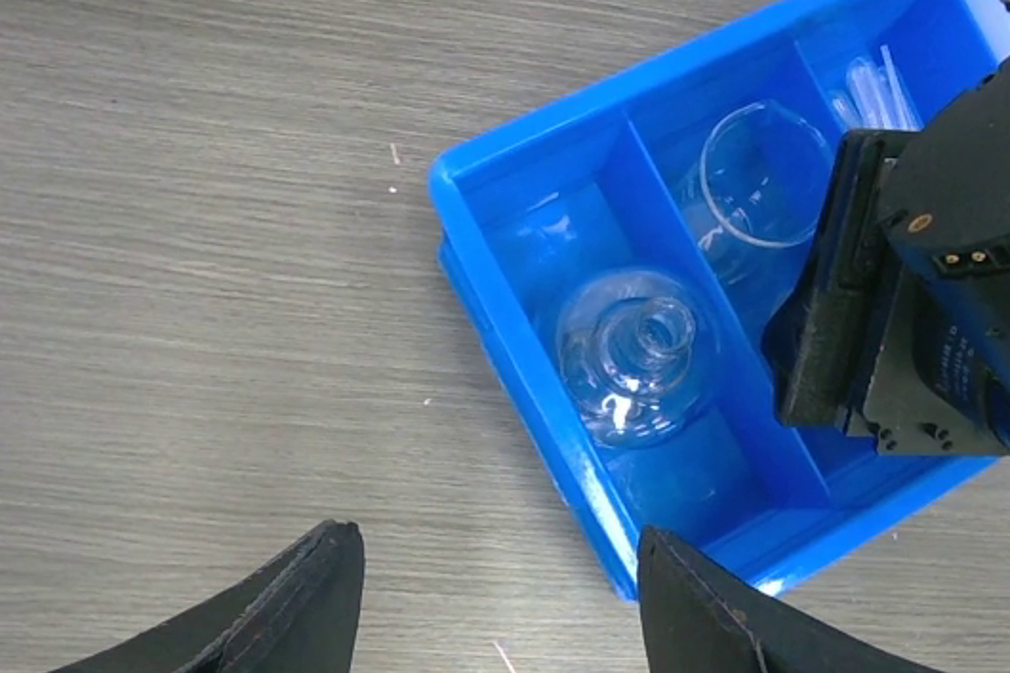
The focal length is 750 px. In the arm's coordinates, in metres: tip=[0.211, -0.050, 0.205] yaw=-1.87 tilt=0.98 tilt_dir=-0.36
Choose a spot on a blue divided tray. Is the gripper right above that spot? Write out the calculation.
Blue divided tray: at (553, 201)
Going straight down, the gripper lands at: (457, 531)
Offset right in the picture ≈ 0.043 m
Offset up in the picture ≈ 0.153 m
Picture right, in the arm's axes = (cos(yaw), sin(yaw)) = (cos(-1.87), sin(-1.87)) = (-0.295, -0.956)
Picture up, in the arm's axes = (-sin(yaw), cos(yaw)) = (0.956, -0.295)
Move = offset right * picture right + offset up * picture up = 0.043 * (-0.295, -0.956) + 0.153 * (0.956, -0.295) = (0.134, -0.086) m
Target = tip + move = (0.211, -0.050) + (0.134, -0.086) = (0.345, -0.136) m
Length of the move = sqrt(0.134^2 + (-0.086)^2) = 0.159 m
Lined up (within 0.02 m)? 0.159 >= 0.02, so no
